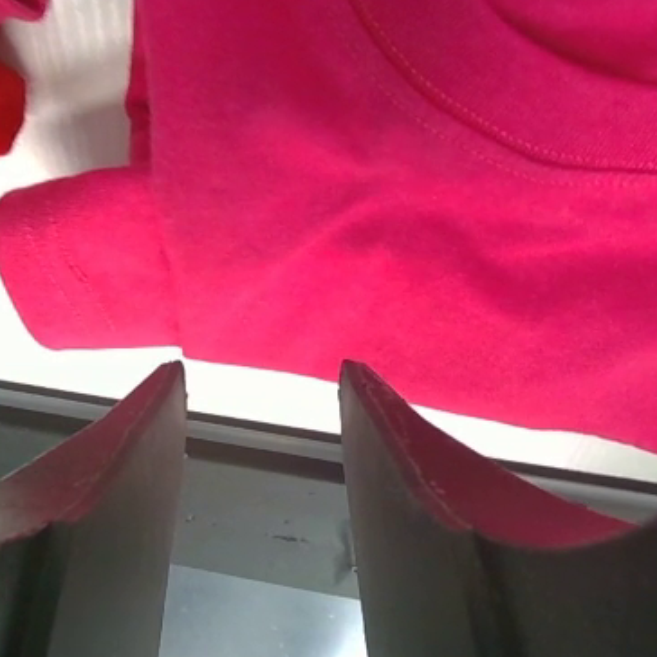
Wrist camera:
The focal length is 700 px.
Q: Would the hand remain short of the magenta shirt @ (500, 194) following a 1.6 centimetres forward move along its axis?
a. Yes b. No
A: a
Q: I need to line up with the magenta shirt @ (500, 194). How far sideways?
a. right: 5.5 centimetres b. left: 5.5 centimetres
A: a
